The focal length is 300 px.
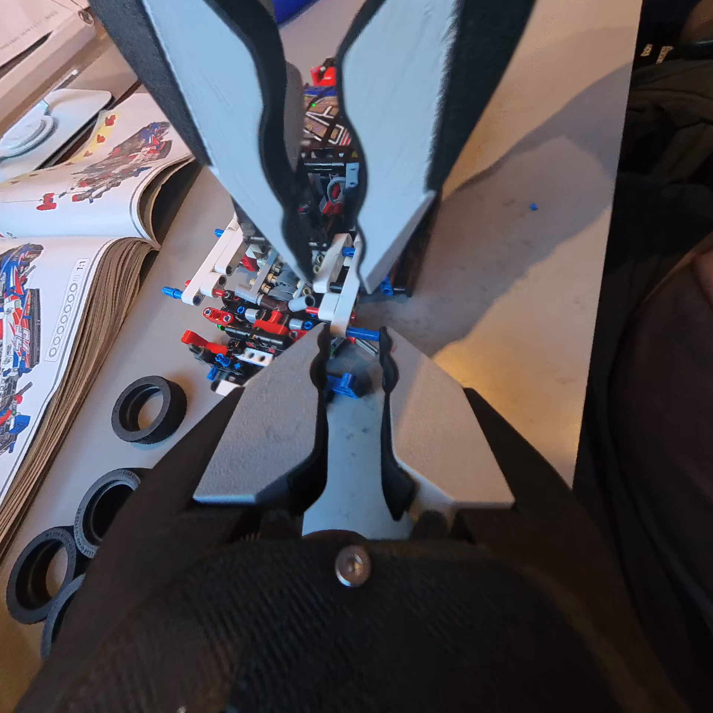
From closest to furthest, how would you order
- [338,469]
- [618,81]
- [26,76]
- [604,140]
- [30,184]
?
[338,469]
[604,140]
[618,81]
[30,184]
[26,76]

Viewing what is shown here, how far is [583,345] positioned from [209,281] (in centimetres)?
21.0

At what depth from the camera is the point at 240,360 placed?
0.585ft

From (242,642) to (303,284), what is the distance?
0.148 m

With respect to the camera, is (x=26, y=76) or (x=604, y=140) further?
(x=26, y=76)

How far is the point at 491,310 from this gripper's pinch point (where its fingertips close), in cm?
8.9

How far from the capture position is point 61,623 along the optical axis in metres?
0.141

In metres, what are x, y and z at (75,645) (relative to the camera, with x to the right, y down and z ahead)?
(-0.042, 0.043, 0.044)

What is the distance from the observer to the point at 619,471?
0.216m

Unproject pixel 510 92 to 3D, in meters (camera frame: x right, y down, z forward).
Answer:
(0.134, -0.229, 0.259)

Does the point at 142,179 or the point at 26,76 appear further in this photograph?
the point at 26,76

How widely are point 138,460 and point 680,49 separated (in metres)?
0.548

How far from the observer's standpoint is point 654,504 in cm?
18.8

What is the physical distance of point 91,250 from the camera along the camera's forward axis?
0.228 meters

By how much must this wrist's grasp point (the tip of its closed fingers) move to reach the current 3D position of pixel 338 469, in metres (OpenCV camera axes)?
(-0.009, 0.077, 0.011)

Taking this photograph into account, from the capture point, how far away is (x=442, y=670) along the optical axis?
1.56 inches

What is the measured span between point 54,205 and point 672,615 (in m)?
0.557

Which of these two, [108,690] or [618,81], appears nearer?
[108,690]

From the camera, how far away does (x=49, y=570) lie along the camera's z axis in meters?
0.172

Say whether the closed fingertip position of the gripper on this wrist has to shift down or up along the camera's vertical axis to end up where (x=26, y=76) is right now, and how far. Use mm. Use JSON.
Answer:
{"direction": "up", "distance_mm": 276}

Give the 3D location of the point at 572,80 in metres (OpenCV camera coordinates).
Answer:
(0.180, -0.231, 0.250)

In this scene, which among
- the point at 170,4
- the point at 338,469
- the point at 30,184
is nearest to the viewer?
the point at 170,4

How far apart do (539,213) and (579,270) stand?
0.052 m

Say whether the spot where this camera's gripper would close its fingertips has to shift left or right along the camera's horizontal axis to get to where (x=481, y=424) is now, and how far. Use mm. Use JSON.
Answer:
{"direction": "right", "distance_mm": 34}

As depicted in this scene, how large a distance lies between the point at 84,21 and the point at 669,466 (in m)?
0.694

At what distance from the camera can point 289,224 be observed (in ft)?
0.375

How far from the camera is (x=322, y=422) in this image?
8.2cm
